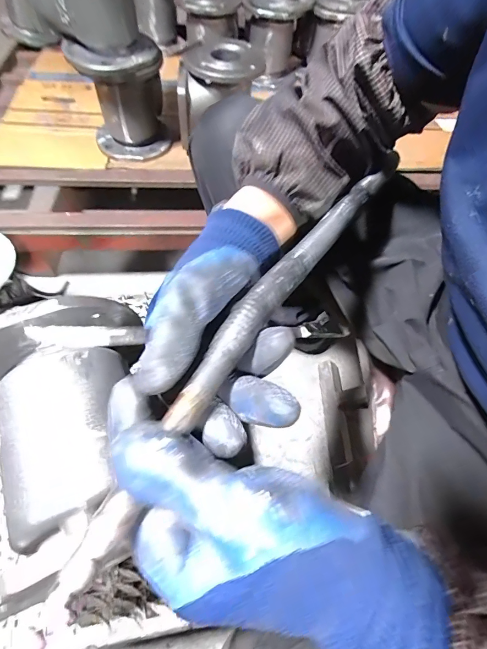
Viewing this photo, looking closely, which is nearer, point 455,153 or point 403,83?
point 455,153

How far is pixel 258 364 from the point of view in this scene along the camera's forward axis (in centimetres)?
22.0

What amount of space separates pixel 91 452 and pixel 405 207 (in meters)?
0.368

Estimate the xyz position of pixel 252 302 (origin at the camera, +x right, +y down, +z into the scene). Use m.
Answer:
(0.006, -0.014, 0.222)

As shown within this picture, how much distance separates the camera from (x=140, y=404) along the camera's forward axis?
199mm

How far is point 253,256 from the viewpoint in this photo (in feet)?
0.865

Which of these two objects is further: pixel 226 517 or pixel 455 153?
pixel 455 153

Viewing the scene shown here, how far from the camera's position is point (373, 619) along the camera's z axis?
0.481ft

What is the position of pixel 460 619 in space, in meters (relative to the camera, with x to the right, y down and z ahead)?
(0.084, 0.114, 0.146)

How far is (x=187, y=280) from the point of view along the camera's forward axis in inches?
8.49

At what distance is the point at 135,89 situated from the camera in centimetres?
69.7

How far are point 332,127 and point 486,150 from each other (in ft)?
0.378

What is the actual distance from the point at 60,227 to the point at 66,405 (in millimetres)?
552

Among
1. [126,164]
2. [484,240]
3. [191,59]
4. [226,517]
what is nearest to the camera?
[226,517]

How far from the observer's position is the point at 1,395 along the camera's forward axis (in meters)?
0.304

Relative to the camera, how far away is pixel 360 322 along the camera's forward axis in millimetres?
392

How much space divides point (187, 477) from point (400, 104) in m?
0.291

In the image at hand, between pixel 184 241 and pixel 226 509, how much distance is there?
638 mm

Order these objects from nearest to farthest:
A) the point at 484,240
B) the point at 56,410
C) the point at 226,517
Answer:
the point at 226,517 → the point at 484,240 → the point at 56,410

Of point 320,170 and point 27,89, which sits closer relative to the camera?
point 320,170

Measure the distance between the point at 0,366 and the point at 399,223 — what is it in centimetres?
41.1

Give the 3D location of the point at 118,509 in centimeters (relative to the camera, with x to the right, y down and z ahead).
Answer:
(-5.4, 7.9, 16.2)

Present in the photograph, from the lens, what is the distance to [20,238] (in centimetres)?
65.6
